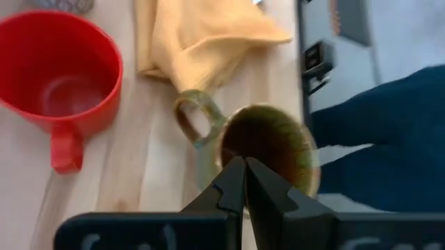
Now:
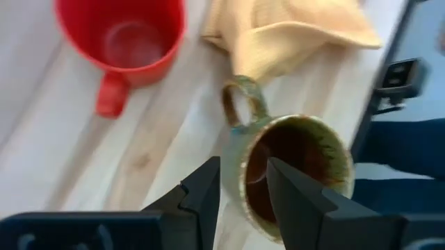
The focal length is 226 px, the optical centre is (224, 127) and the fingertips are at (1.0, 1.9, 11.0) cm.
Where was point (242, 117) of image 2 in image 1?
[201, 131]
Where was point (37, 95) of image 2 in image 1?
out of view
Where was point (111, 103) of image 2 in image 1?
[69, 155]
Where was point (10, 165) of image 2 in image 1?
out of view
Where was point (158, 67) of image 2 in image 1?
[106, 106]
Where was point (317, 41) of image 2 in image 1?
[241, 48]
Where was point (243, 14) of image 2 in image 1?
[171, 41]
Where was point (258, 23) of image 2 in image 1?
[185, 45]
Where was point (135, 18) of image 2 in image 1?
[67, 73]
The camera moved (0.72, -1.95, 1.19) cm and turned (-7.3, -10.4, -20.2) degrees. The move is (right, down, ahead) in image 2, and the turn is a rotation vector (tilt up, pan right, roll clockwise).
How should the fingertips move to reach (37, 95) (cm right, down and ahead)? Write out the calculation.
Same point in image 1: out of view, so can't triangulate
Estimated depth ≈ 23.3 cm
Right of the camera ≈ -19.5 cm
Down from the camera ≈ -3.4 cm
From the fingertips = (right, down, depth) − fingertips = (-19.5, -3.4, 23.3) − (1.0, 1.9, 11.0) = (-20.5, -5.3, 12.3) cm
If I closed now, would that point be between the fingertips? no
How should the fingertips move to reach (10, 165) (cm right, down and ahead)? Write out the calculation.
Same point in image 1: out of view, so can't triangulate
Estimated depth ≈ 22.6 cm
Right of the camera ≈ -21.7 cm
Down from the camera ≈ 3.9 cm
From the fingertips = (right, down, depth) − fingertips = (-21.7, 3.9, 22.6) − (1.0, 1.9, 11.0) = (-22.7, 2.0, 11.6) cm
If I closed now, would that point be between the fingertips? no
